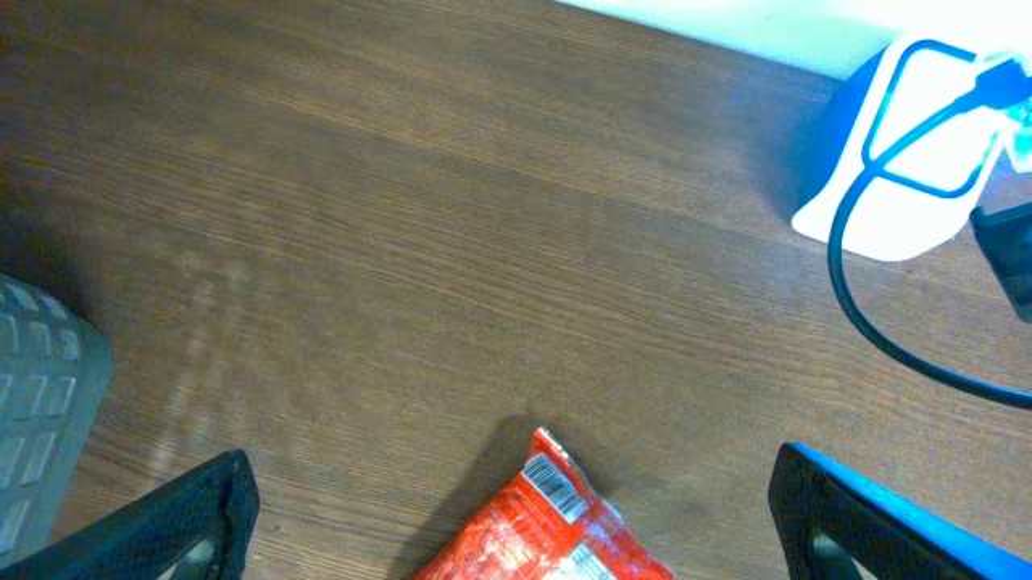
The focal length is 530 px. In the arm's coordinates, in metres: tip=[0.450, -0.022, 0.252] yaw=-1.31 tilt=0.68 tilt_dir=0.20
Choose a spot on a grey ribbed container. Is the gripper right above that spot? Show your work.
Grey ribbed container: at (55, 352)
Where the gripper would land: (496, 428)
Gap right in the picture: about -0.243 m
Gap up in the picture: about 0.040 m
Picture right, in the arm's axes = (cos(yaw), sin(yaw)) = (cos(-1.31), sin(-1.31)) = (0.258, -0.966)
Picture up, in the arm's axes = (-sin(yaw), cos(yaw)) = (0.966, 0.258)
Move = gap right * picture right + gap up * picture up = -0.243 * (0.258, -0.966) + 0.040 * (0.966, 0.258) = (-0.024, 0.245) m
New position = tip + move = (0.450, -0.022) + (-0.024, 0.245) = (0.426, 0.223) m
Length of the move = sqrt((-0.024)^2 + 0.245^2) = 0.246 m
Lined up (within 0.02 m)? 0.246 >= 0.02, so no
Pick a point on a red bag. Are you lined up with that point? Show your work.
Red bag: at (545, 532)
Where the gripper would land: (496, 428)
Gap right in the picture: about 0.029 m
Gap up in the picture: about -0.056 m
Picture right, in the arm's axes = (cos(yaw), sin(yaw)) = (cos(-1.31), sin(-1.31)) = (0.258, -0.966)
Picture up, in the arm's axes = (-sin(yaw), cos(yaw)) = (0.966, 0.258)
Move = gap right * picture right + gap up * picture up = 0.029 * (0.258, -0.966) + (-0.056) * (0.966, 0.258) = (-0.047, -0.042) m
New position = tip + move = (0.450, -0.022) + (-0.047, -0.042) = (0.403, -0.064) m
Length of the move = sqrt((-0.047)^2 + (-0.042)^2) = 0.063 m
Lined up (within 0.02 m)? 0.063 >= 0.02, so no
